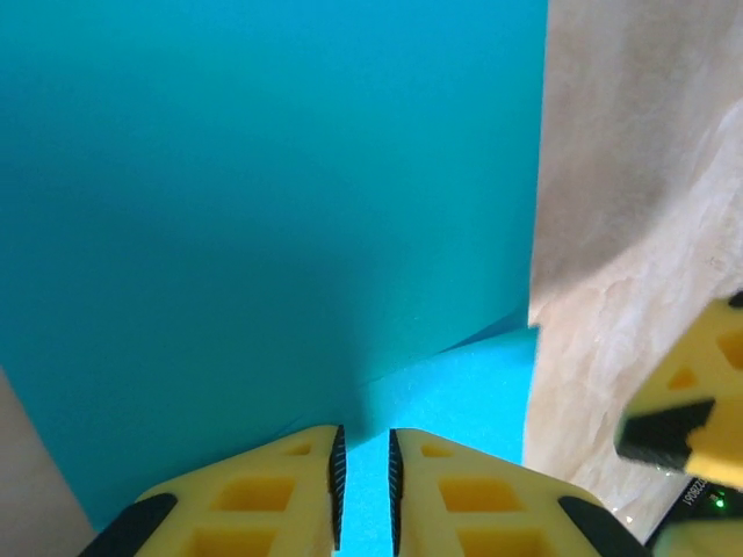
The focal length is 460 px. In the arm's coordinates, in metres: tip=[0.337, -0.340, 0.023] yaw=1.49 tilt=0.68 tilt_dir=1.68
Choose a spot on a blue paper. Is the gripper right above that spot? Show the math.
Blue paper: pixel (267, 202)
Spot straight below the gripper: (352, 436)
Gap right in the picture ≈ -0.016 m
Gap up in the picture ≈ 0.052 m
Picture right, in the arm's axes = (cos(yaw), sin(yaw)) = (cos(1.49), sin(1.49)) = (0.081, 0.997)
Picture up, in the arm's axes = (-sin(yaw), cos(yaw)) = (-0.997, 0.081)
Move = gap right · picture right + gap up · picture up = -0.016 · (0.081, 0.997) + 0.052 · (-0.997, 0.081) = (-0.053, -0.012) m
Goal = tip + move = (0.337, -0.340) + (-0.053, -0.012) = (0.284, -0.352) m
Length of the move = √((-0.053)² + (-0.012)²) = 0.054 m
Lined up (within 0.02 m)? 0.054 ≥ 0.02, so no
